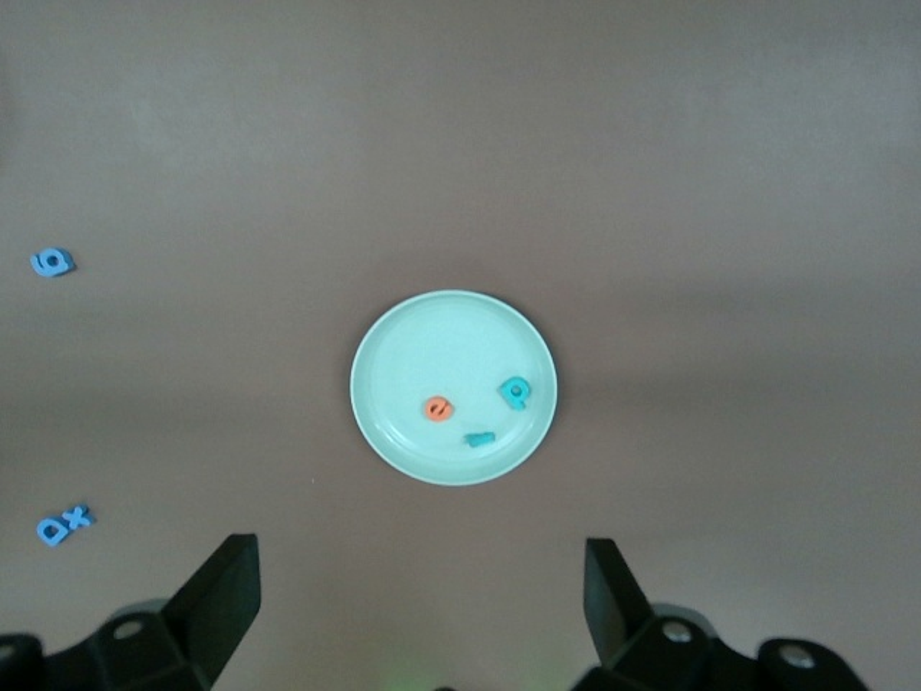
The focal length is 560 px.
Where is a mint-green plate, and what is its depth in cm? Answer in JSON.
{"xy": [452, 344], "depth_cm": 54.4}
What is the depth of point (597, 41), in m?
0.472
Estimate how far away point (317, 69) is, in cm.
48.2
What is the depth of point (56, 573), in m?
0.630
